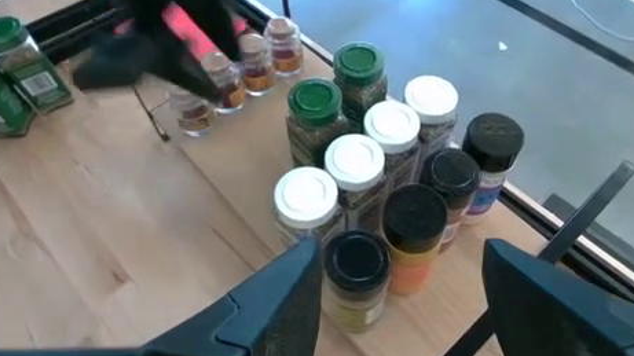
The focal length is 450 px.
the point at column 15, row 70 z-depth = 53 cm
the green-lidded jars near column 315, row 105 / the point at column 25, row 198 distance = 36 cm
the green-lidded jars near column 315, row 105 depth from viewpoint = 36 cm
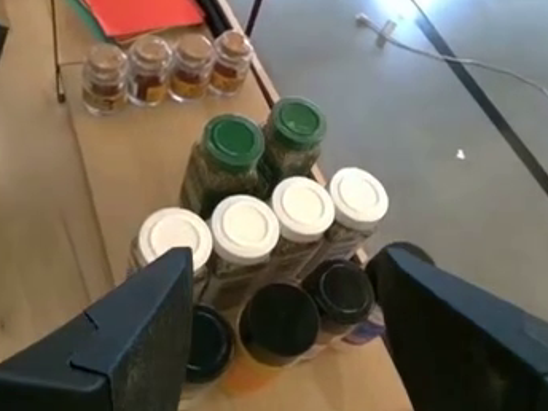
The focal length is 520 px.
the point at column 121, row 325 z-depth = 7 cm
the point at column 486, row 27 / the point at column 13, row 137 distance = 236 cm
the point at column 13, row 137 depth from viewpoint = 48 cm
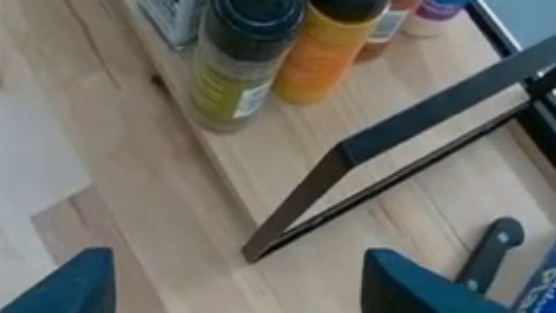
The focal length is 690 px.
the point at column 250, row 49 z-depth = 31 cm
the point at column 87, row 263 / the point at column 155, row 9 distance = 31 cm
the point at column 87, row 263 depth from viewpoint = 10 cm
